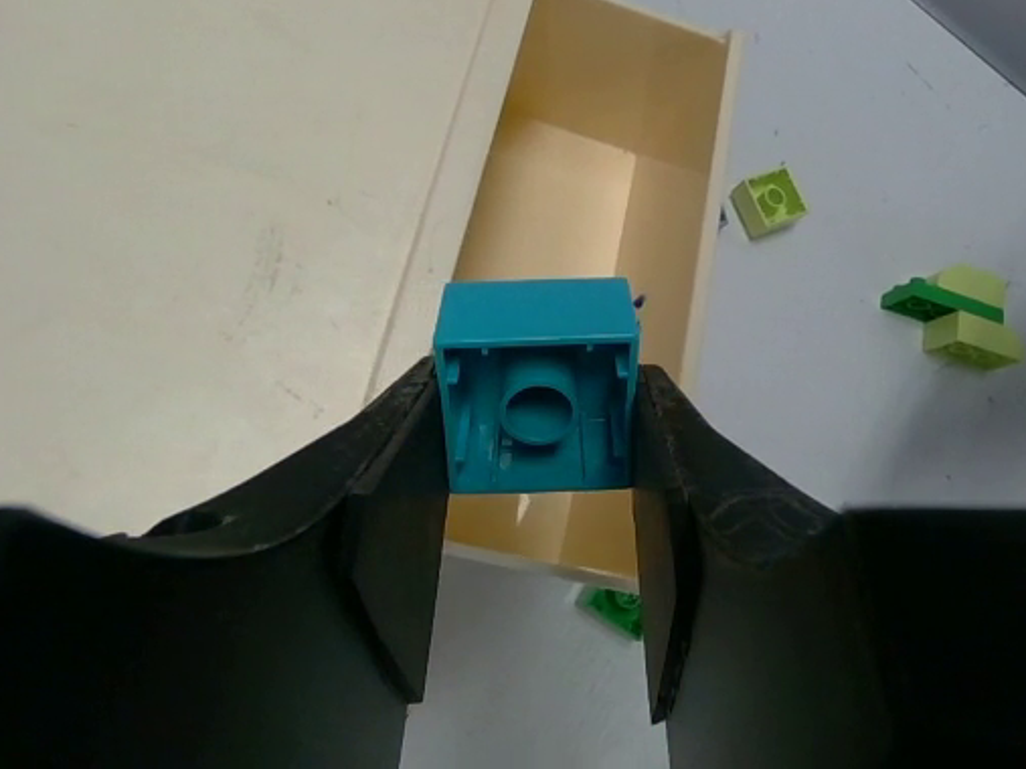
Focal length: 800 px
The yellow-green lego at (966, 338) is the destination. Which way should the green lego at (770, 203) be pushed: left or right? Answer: Right
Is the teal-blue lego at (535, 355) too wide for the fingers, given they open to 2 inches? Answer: No
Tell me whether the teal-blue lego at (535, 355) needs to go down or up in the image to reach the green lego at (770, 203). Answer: Up
